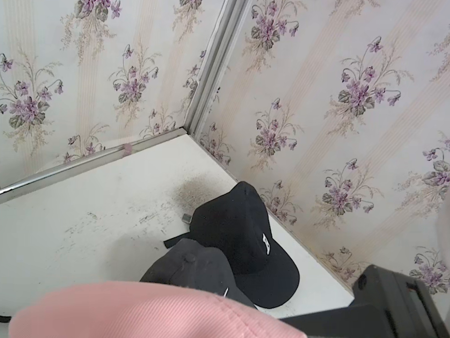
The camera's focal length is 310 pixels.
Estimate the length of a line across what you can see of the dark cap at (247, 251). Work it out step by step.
Actual span ≈ 24.9 cm
Endpoints: (199, 206), (292, 294)
Span in pixels = √((292 - 199)² + (294 - 206)²) = 128 px
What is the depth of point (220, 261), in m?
0.499
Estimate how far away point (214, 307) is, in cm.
12.0
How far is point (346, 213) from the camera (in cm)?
70.8
